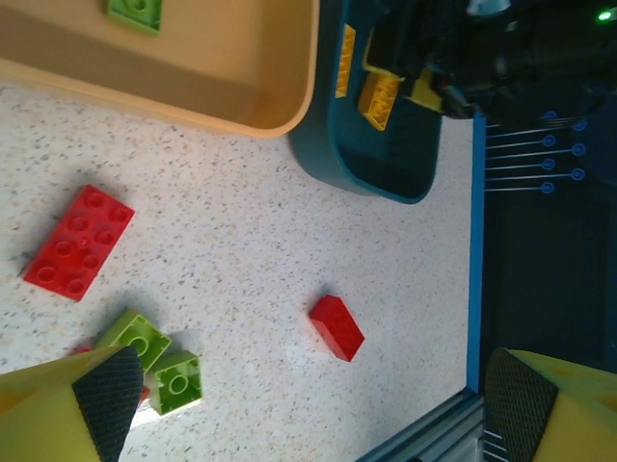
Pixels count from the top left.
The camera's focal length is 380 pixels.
Question: Along the direction of approach, how far does the small red lego at column 65, row 267 lie ahead of the tips, in metres? No need to be exact.
Answer: 0.11 m

Question: How far across, left or right, is the small red lego at column 65, row 267 from the jaws, in metres? No need to be exact.
Answer: left 0.14 m

